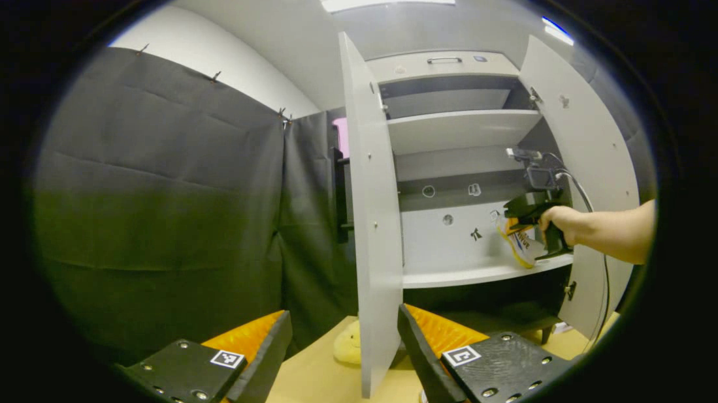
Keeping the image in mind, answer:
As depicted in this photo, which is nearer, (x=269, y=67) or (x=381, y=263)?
(x=381, y=263)

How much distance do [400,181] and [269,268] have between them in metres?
0.837

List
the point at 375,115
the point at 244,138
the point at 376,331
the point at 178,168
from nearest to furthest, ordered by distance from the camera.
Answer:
the point at 376,331 → the point at 375,115 → the point at 178,168 → the point at 244,138

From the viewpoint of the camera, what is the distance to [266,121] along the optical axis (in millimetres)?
1209

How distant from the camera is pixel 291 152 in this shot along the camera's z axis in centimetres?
129.5

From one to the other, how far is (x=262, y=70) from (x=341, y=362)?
9.029 feet

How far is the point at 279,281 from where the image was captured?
1.040 meters

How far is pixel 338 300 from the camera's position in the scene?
1007mm

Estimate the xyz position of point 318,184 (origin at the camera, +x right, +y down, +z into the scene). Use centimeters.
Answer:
(-23.3, -11.4, 118.4)

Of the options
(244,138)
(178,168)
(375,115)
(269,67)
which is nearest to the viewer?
(375,115)

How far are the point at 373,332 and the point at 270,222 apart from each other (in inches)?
40.19

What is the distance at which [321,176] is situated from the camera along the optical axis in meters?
1.195

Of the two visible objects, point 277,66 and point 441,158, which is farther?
point 277,66

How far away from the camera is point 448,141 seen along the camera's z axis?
2.241ft

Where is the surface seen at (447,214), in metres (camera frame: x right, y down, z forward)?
(0.326, 0.054, 0.722)

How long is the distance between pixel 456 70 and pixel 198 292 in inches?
52.15

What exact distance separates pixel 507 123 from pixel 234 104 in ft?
4.332

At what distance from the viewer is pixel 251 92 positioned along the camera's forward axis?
154.9 centimetres

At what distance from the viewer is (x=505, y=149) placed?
67.4 centimetres

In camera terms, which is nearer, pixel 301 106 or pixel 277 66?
pixel 277 66

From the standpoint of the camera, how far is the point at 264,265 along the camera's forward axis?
0.971 meters

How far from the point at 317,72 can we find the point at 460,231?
2.629 metres

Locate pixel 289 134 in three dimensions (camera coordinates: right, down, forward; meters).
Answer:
(-0.485, -0.541, 1.347)
